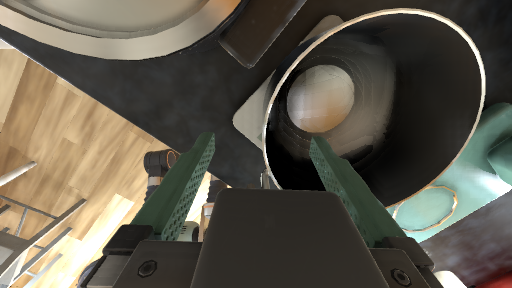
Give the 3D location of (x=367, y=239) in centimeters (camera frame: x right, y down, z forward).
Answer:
(4.5, 3.9, 8.0)

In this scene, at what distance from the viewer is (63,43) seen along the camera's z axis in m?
0.127

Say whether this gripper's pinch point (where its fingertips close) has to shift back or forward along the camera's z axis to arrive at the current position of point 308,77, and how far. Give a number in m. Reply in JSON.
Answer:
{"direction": "forward", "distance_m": 0.133}

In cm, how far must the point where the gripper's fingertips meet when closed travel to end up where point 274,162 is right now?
7.5

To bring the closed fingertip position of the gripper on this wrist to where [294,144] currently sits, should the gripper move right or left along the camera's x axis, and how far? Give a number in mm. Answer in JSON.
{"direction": "right", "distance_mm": 57}

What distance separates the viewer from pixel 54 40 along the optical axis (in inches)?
4.98

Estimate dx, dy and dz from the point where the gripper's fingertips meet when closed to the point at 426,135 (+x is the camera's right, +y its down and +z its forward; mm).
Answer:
(197, -9, 67)

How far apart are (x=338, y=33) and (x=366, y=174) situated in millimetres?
187

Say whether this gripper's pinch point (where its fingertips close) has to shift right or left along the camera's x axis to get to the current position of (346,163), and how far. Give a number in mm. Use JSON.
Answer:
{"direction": "right", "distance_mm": 52}

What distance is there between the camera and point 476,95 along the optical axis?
0.180 metres

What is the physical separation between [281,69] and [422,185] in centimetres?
20.3

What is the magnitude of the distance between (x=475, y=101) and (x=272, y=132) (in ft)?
0.697

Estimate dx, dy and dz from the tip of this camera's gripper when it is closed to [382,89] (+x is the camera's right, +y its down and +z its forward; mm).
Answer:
(176, -78, 117)

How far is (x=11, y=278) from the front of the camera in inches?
47.45

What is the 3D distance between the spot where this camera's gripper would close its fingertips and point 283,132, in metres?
0.153

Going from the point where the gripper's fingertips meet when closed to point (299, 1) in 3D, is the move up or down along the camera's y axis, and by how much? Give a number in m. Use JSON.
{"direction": "up", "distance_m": 0.108}

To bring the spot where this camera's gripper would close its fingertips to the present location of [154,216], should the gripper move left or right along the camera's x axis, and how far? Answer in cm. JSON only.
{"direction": "left", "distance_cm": 4.7}

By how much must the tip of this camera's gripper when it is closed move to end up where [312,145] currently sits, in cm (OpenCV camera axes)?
(4.1, 0.2, -0.6)

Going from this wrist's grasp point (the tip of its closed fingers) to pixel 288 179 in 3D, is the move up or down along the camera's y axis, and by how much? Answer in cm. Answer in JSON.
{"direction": "down", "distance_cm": 4.5}

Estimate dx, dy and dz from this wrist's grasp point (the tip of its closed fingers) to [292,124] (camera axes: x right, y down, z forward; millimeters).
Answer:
(55, -32, 160)
